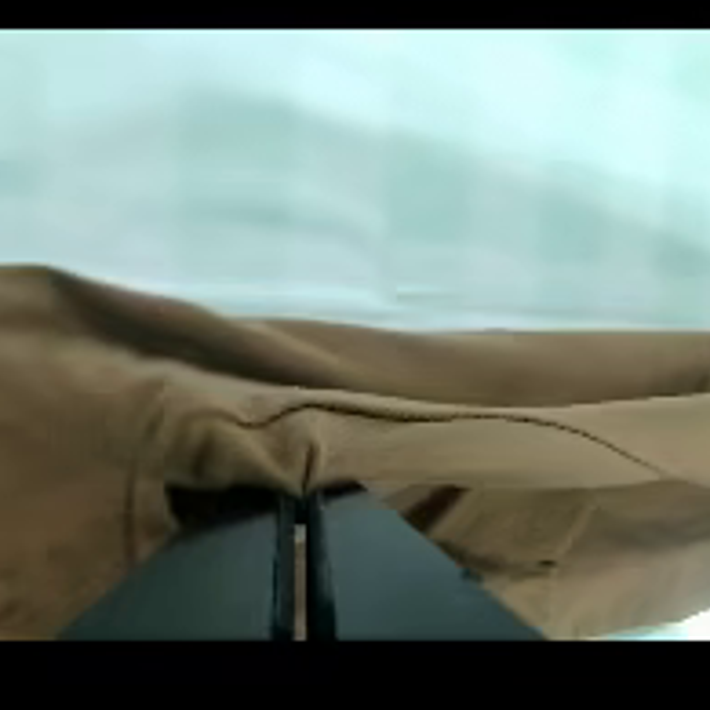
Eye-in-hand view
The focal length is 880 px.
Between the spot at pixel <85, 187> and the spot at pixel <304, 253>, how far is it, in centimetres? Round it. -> approx 7 centimetres
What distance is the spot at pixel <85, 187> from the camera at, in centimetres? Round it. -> Roughly 23 centimetres from the viewpoint.
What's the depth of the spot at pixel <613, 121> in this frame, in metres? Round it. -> Depth: 0.36 metres.
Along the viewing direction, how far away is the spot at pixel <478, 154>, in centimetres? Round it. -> 32 centimetres from the camera.
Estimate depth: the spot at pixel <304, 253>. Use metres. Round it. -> It's roughly 0.28 metres from the lens.
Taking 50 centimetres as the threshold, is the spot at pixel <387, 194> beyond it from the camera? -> no
